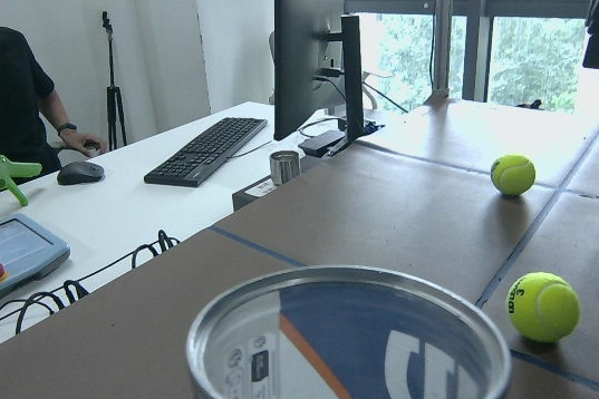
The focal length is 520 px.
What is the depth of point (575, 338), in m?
0.533
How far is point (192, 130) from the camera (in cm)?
155.0
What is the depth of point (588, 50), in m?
0.549
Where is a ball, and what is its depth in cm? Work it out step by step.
Location: (543, 302)
Endpoints: (543, 272), (543, 341)
Apparent span = 341 - 272 = 69 px
True span ≈ 6.7 cm
Depth = focal length * true span / apparent span = 520 * 6.7 / 69 = 50.5 cm
